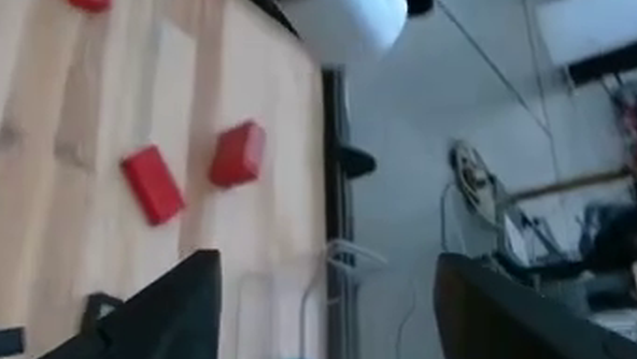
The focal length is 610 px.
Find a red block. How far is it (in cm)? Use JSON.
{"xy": [146, 171], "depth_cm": 50.5}
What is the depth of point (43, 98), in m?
0.462
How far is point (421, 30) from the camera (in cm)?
383.0
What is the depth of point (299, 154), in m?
0.723
